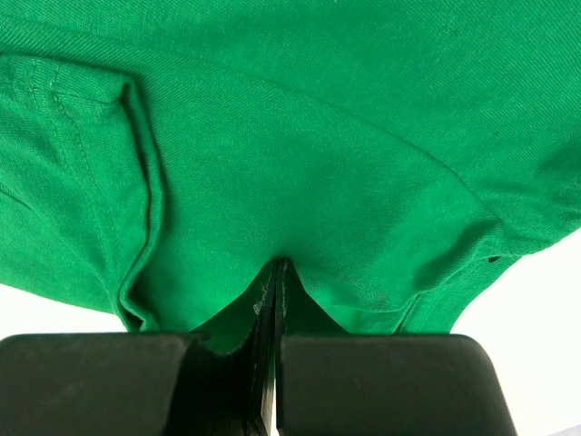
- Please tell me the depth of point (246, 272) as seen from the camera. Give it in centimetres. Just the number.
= 14.1
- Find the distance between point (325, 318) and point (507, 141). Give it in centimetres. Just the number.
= 7.1
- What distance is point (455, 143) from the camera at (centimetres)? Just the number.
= 10.2
